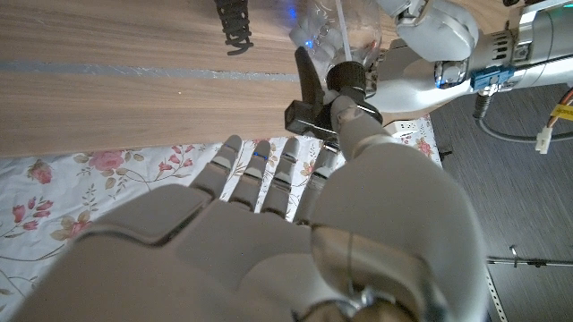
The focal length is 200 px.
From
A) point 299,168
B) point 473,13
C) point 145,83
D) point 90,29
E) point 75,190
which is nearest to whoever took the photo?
point 90,29

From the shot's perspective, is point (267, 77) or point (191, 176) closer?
point (267, 77)

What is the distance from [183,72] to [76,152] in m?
0.339

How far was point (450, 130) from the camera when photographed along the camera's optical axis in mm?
1691

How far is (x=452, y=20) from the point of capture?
16.8 cm

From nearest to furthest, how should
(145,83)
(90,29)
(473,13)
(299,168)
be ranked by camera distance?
(90,29) < (145,83) < (473,13) < (299,168)

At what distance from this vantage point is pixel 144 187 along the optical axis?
1.568ft

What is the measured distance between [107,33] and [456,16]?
13.84 inches

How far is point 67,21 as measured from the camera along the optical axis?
20.6 cm

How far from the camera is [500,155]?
1.445m

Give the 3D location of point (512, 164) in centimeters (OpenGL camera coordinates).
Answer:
(156.5, 2.6, -139.9)

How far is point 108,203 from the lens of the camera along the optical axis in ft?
1.467

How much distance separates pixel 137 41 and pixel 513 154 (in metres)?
2.093

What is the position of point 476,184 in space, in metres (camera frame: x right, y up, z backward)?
(1.476, -0.121, -1.572)

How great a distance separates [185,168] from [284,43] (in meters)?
0.386

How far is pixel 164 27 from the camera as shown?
0.768 feet

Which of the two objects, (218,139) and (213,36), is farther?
(218,139)

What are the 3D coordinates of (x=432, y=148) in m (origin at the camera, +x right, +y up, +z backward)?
(0.652, 0.081, -0.908)

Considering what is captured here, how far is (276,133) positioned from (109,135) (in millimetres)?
384

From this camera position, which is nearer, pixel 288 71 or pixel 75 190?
pixel 288 71

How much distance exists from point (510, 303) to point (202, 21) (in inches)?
90.18

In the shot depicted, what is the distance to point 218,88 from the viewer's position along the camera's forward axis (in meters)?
0.353

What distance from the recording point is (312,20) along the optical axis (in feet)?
0.854
